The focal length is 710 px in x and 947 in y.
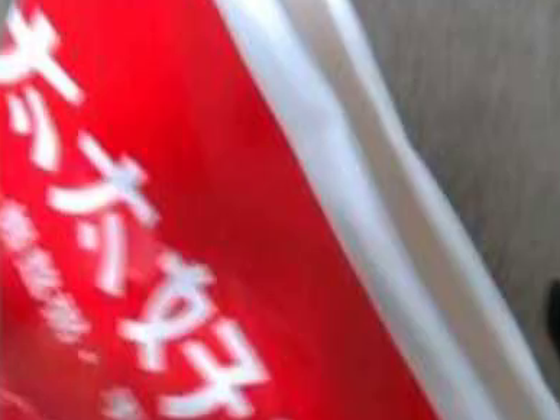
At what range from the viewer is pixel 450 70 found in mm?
158

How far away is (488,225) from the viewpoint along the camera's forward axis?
0.511 ft

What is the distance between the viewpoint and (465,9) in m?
0.160

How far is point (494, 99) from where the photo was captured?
159mm

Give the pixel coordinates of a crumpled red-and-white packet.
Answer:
[170, 357]

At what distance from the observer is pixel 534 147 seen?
0.527 ft
